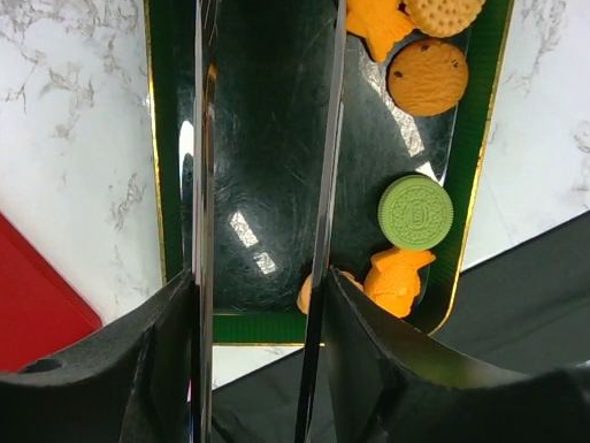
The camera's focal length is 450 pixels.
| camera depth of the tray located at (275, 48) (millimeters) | 244 |
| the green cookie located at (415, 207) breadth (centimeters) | 4 |
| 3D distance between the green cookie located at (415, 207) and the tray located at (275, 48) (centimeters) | 12 |
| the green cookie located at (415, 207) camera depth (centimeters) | 27 |
